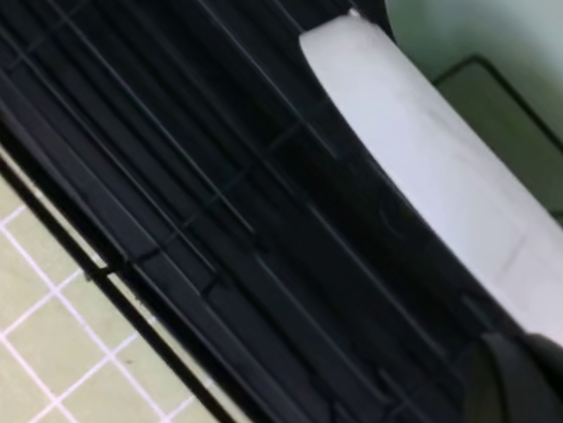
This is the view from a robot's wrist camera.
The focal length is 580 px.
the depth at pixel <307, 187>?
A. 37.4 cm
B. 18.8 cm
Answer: A.
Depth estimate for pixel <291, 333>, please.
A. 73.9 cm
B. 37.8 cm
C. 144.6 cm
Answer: B.
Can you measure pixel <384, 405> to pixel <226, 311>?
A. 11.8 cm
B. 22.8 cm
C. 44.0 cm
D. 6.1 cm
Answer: A.
